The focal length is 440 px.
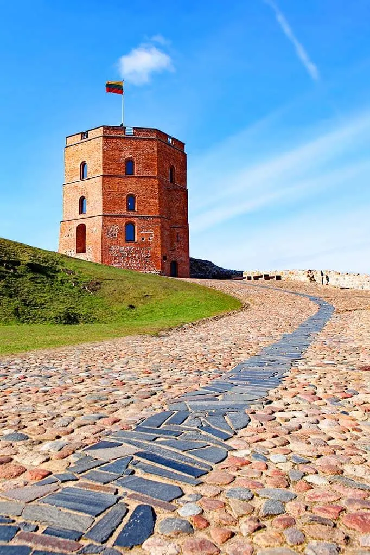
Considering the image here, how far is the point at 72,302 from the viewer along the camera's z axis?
64.2 ft

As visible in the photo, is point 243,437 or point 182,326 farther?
point 182,326

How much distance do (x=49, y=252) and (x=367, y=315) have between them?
717 inches

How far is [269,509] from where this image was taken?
2359mm

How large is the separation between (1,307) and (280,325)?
10.9 meters

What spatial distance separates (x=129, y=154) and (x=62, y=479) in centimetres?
3845

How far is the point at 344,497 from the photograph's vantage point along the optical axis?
248cm

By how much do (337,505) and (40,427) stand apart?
8.67 ft

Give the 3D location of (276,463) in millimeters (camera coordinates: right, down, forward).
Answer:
(630, 1272, 2998)

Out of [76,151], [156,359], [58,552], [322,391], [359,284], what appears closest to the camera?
[58,552]

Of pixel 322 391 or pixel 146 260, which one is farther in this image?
pixel 146 260

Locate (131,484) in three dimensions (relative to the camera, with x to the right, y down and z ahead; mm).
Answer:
(-328, 1269, 2686)

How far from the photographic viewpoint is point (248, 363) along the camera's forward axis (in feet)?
23.6

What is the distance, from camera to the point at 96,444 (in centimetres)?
343

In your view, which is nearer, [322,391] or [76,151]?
[322,391]

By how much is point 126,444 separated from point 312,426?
1608 millimetres

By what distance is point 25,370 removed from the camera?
24.3 ft

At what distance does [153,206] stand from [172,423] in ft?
118

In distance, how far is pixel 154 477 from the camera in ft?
9.16

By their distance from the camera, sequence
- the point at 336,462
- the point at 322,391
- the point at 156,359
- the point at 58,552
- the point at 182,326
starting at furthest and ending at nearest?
1. the point at 182,326
2. the point at 156,359
3. the point at 322,391
4. the point at 336,462
5. the point at 58,552

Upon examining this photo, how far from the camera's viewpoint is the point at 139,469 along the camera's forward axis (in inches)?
115

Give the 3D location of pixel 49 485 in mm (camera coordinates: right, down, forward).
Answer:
(-838, 1287, 2709)

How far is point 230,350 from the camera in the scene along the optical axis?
9.02 metres
